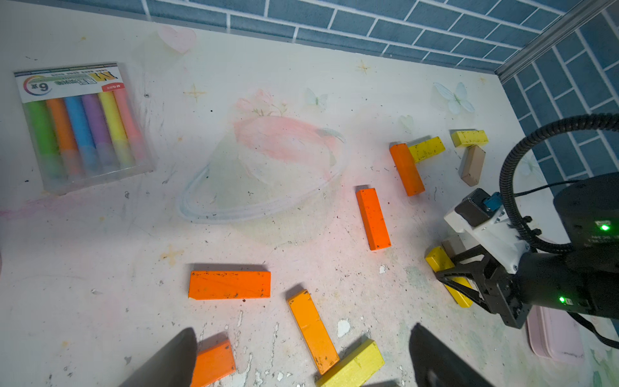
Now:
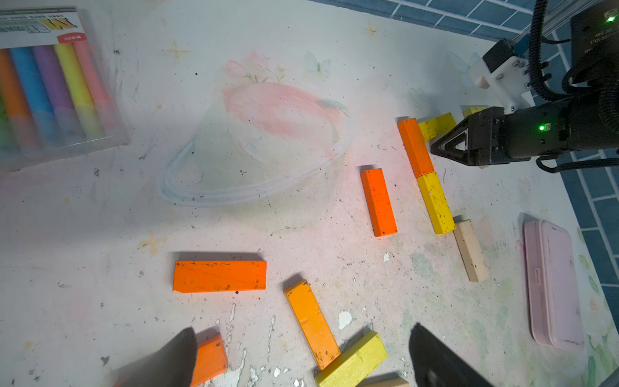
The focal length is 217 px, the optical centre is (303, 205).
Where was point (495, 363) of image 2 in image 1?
[493, 375]
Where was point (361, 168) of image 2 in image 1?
[356, 188]
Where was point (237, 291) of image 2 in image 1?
[244, 299]
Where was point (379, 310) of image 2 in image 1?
[376, 319]
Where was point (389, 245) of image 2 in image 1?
[384, 258]
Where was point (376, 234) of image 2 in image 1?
[371, 248]
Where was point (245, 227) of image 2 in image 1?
[252, 242]
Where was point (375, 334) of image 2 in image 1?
[372, 341]
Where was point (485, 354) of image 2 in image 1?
[483, 366]
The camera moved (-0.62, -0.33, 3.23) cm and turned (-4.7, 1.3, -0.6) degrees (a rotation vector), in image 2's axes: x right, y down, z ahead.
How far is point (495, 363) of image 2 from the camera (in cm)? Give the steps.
In image 1: (493, 375)
Lens distortion: small, but non-square pixels can throw off triangulation
Depth ≈ 33.2 cm
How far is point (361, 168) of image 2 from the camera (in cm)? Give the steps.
In image 1: (356, 188)
Lens distortion: small
With the camera's turn undone = (356, 188) rotated by (4.7, -1.3, 0.6) degrees = (352, 171)
Shift in x = 352 − 361 = -9 px, too small to triangulate
Depth ≈ 31.8 cm
